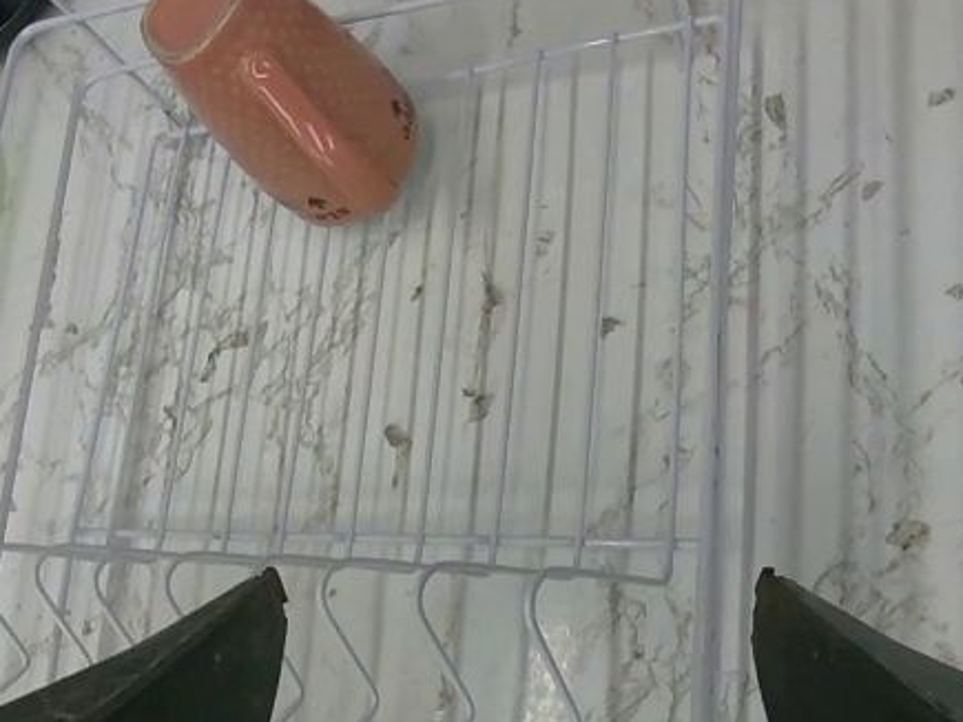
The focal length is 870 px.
Q1. Someone directly in front of the camera, looking back at it, wants to face the salmon-pink mug at 302,105. Should they turn right or left?
A) right B) left
A1. A)

Q2. Suppose the salmon-pink mug at 302,105 gets bumped leftward in the photo. Does that move it toward the centre?
A) no B) yes
A2. A)

